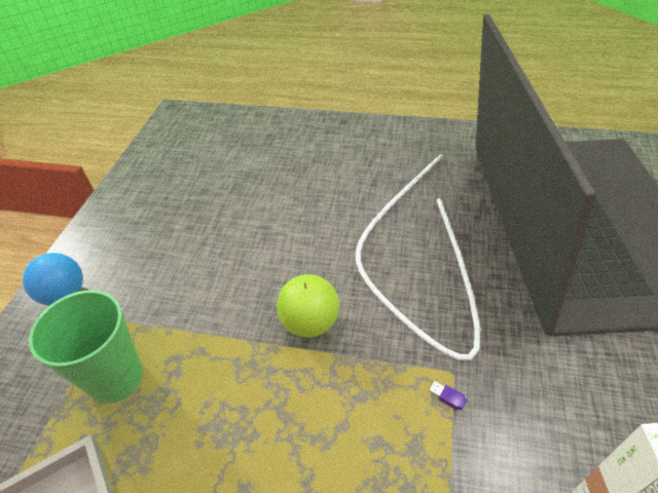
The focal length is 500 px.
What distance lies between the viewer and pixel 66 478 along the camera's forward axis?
0.489m

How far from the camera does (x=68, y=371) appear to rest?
467mm

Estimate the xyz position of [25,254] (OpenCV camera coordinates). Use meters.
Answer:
(-1.031, 0.026, 1.685)

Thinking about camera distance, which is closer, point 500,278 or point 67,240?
point 500,278

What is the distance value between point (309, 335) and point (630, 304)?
0.378 m

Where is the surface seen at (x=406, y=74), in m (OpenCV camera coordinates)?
(0.369, -0.819, 2.362)

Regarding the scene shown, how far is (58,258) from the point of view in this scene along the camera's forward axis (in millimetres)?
609

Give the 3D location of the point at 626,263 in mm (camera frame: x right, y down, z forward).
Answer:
(374, 21, 623)

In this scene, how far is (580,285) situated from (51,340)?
1.964ft

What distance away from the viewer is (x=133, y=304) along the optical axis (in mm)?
633

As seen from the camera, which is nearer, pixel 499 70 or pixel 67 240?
pixel 499 70

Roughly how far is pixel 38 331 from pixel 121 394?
11.0 cm

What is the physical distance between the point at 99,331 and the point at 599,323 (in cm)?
56.5

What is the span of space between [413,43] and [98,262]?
2294mm

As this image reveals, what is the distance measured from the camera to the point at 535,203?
0.542 m

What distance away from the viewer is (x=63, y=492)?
0.480m

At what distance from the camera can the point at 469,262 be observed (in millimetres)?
653

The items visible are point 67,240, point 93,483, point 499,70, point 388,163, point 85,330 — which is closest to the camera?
point 93,483

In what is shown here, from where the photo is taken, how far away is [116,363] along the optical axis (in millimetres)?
497

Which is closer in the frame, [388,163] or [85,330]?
[85,330]

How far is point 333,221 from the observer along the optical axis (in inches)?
28.21

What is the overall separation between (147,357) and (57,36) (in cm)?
247.8

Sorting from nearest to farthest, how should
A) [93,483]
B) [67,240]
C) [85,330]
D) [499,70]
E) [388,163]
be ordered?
[93,483] → [85,330] → [499,70] → [67,240] → [388,163]
